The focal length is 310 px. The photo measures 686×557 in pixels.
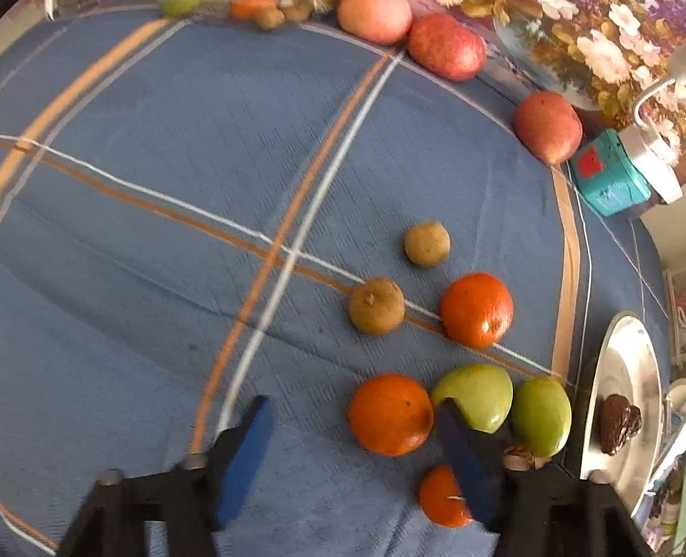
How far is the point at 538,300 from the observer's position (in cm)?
18.6

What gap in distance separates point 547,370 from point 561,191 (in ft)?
0.611

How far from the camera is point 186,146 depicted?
0.482 ft

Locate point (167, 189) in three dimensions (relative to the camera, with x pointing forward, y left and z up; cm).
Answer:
(13.7, 9.0, 4.8)

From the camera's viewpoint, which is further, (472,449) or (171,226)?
(171,226)

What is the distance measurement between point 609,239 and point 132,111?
474 millimetres

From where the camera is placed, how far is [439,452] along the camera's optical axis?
5.31 inches

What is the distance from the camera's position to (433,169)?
0.621 ft

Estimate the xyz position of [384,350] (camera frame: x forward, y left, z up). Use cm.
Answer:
(14.4, -2.0, -3.4)

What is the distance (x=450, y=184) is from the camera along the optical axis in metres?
0.190

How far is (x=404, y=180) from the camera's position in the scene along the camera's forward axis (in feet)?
0.589

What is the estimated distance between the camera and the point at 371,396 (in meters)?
0.114

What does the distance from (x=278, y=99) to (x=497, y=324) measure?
0.186m

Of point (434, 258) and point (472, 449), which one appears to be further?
point (434, 258)

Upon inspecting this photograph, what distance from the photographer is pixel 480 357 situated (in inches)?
6.29

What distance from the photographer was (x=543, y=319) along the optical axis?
0.602ft

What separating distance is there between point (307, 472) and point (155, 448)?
0.069 meters

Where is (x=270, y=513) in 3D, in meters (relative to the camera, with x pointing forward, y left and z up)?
(0.103, 0.033, -0.101)

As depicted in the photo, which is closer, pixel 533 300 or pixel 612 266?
pixel 533 300

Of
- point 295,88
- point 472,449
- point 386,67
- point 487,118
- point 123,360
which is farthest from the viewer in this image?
point 487,118

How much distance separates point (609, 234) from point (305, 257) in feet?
1.212

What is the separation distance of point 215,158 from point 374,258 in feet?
0.337

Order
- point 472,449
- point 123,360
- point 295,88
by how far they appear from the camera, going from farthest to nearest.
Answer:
point 295,88 → point 123,360 → point 472,449
